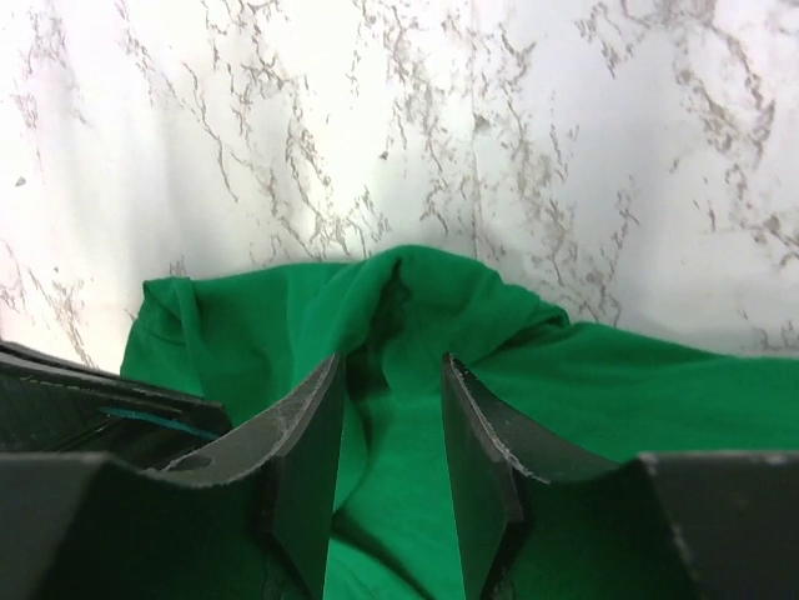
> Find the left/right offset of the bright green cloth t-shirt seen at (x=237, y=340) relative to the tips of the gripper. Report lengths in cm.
left 6.6
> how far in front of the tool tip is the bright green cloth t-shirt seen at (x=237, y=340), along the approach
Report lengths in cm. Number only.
4.1
